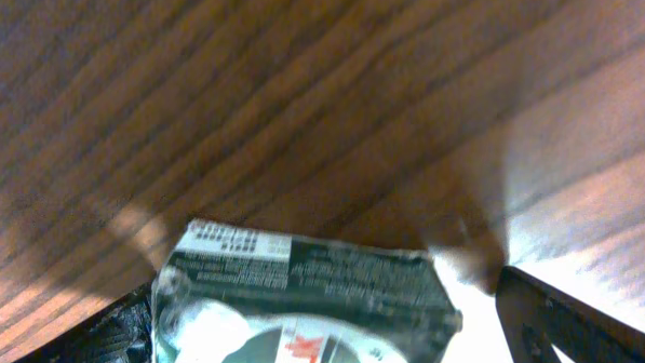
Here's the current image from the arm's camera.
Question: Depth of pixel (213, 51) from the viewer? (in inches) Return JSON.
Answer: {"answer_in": 2.8}

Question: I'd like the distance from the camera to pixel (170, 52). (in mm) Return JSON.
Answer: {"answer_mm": 71}

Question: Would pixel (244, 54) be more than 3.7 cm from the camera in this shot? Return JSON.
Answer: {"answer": true}

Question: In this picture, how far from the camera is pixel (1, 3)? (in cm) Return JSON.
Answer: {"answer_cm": 6.7}

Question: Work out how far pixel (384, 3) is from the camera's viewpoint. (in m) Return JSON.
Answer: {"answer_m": 0.068}

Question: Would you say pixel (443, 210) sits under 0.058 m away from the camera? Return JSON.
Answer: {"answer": false}

